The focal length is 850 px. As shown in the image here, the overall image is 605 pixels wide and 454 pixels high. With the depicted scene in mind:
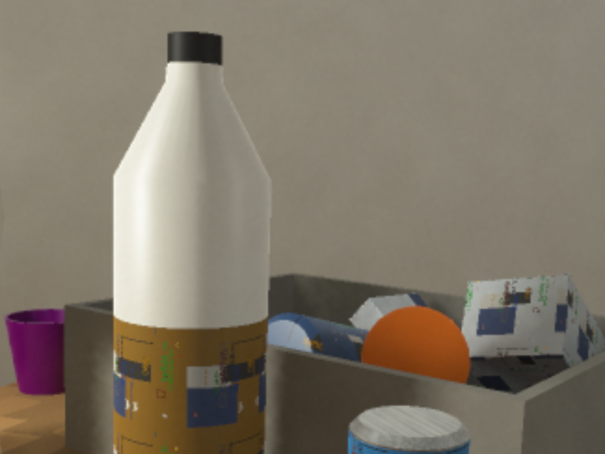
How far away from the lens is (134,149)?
0.465 m

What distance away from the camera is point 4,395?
850mm

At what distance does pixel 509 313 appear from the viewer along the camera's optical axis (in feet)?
2.051

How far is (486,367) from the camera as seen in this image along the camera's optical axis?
630mm

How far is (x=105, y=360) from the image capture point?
2.200ft

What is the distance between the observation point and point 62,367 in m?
0.854

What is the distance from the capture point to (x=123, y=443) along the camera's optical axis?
471 mm

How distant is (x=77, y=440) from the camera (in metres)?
0.699

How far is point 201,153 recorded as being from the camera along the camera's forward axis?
451 millimetres

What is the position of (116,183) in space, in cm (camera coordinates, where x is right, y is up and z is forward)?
(-10.1, 2.3, 46.8)
